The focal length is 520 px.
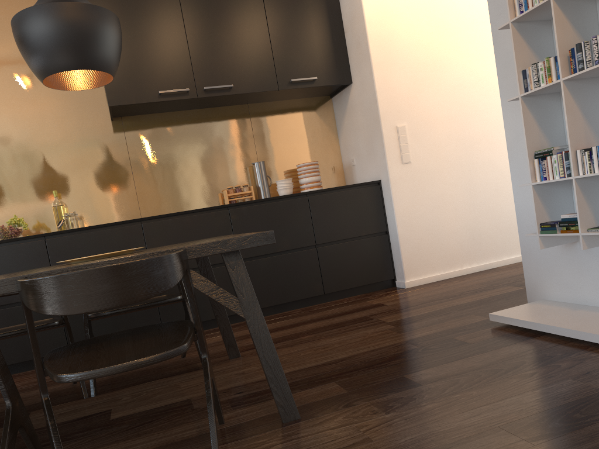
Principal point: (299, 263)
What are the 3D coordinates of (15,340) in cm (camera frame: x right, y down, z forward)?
(-188, 51, 342)

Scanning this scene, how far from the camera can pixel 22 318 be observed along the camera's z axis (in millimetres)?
3428

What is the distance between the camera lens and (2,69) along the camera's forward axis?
3963mm

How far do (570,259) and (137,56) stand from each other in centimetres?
320

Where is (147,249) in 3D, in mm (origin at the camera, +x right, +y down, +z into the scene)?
(-686, -61, 2337)

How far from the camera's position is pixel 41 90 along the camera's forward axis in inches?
159

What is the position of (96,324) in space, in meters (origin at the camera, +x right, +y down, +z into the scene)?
(-1.40, 0.42, 3.57)

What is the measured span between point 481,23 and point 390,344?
10.1 feet

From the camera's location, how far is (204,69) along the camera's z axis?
156 inches

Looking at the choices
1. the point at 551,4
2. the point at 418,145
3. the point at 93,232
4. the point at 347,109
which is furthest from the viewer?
the point at 347,109

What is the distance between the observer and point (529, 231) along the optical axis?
2.74m

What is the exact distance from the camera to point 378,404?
1851 mm

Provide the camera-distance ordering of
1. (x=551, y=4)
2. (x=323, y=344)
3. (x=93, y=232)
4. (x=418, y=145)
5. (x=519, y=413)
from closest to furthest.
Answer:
(x=519, y=413) → (x=551, y=4) → (x=323, y=344) → (x=93, y=232) → (x=418, y=145)

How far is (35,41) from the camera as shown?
6.35ft

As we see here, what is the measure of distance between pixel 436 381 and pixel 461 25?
336cm

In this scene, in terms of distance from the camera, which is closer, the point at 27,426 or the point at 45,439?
the point at 27,426

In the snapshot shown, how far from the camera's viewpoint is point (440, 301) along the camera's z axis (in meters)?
3.42

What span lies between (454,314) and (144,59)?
285 centimetres

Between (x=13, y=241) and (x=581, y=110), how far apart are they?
335 centimetres

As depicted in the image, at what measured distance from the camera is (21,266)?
3416mm

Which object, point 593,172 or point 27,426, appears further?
point 593,172

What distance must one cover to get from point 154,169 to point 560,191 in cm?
313

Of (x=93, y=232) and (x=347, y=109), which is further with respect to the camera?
(x=347, y=109)
